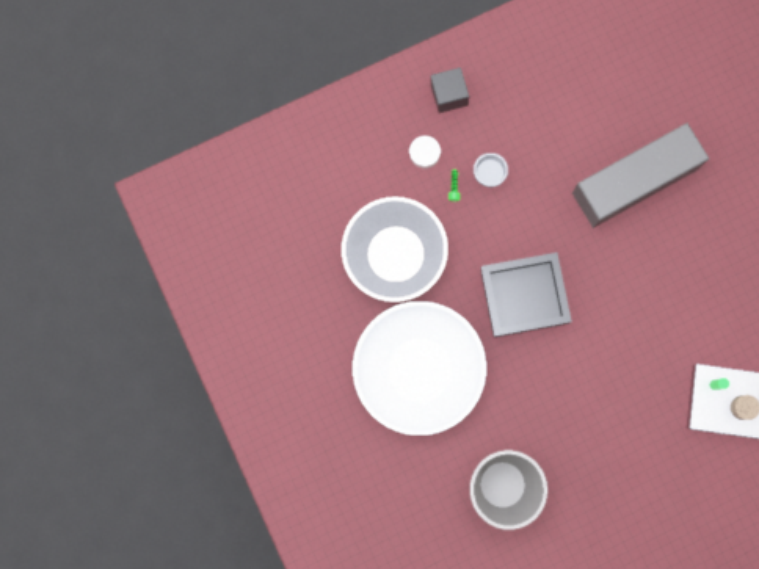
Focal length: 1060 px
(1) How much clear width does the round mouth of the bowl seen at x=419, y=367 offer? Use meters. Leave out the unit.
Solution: 0.13
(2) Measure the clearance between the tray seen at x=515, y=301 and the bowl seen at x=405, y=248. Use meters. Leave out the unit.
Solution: 0.04
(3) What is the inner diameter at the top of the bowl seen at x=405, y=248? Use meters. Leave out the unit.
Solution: 0.10
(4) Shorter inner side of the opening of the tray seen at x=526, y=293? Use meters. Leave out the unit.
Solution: 0.06
